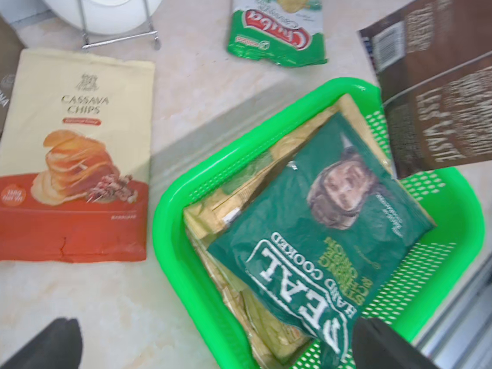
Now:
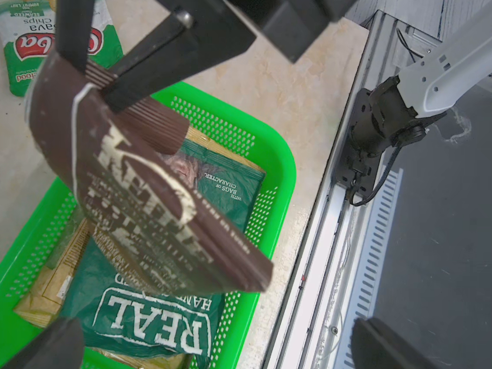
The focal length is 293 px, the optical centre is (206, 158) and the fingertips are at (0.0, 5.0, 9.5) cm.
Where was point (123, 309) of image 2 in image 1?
[274, 265]
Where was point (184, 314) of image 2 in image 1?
[329, 306]
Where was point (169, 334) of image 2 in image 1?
[313, 314]
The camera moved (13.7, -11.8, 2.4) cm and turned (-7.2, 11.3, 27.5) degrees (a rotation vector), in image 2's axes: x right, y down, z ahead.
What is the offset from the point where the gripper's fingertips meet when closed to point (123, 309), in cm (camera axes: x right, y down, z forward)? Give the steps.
Match in image 1: (274, 265)
Lens distortion: small
Corrected for the turn = (274, 265) rotated by (7.2, -11.3, -27.5) degrees = (246, 196)
Shift in x = 246 - 123 = 123 px
Pixels from centre = 246 - 206 = 40 px
Depth = (focal length · move right - pixels from centre · move ahead) / shift = (293 · 13.7 - 40 · 2.4) / 123 = (4014.1 - 96) / 123 = 3918.1 / 123 = 31.9 cm
Right of the camera ≈ -9.1 cm
Down from the camera ≈ 15.3 cm
From the fingertips = (right, down, depth) - fingertips = (-9.1, 15.3, 31.9) - (0.0, 5.0, 9.5) = (-9.1, 10.3, 22.4) cm
If I closed now, would that point be between the fingertips? no
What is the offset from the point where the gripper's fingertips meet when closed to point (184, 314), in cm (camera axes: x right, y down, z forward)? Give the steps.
Match in image 1: (329, 306)
Lens distortion: small
Corrected for the turn = (329, 306) rotated by (7.2, -11.3, -27.5) degrees = (303, 203)
Shift in x = 303 - 184 = 119 px
Pixels from centre = 303 - 206 = 97 px
Depth = (focal length · move right - pixels from centre · move ahead) / shift = (293 · 13.7 - 97 · 2.4) / 119 = (4014.1 - 232.8) / 119 = 3781.3 / 119 = 31.8 cm
Right of the camera ≈ -2.5 cm
Down from the camera ≈ 15.8 cm
From the fingertips = (right, down, depth) - fingertips = (-2.5, 15.8, 31.8) - (0.0, 5.0, 9.5) = (-2.5, 10.8, 22.3) cm
If I closed now, would that point be between the fingertips? no
